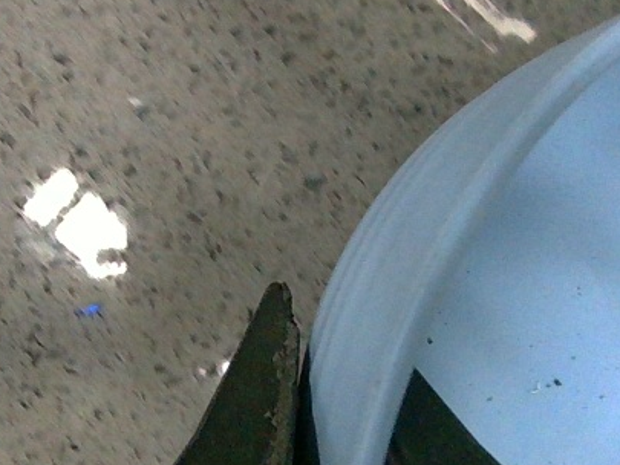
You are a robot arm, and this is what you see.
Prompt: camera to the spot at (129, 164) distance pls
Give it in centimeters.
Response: 12.3 cm.

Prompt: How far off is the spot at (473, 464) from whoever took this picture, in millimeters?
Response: 68 mm.

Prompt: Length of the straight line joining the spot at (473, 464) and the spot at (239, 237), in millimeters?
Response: 74 mm.

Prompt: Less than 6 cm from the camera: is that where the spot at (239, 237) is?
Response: Nope.

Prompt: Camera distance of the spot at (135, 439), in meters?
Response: 0.133 m.

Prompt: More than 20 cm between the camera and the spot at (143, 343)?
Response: Nope.

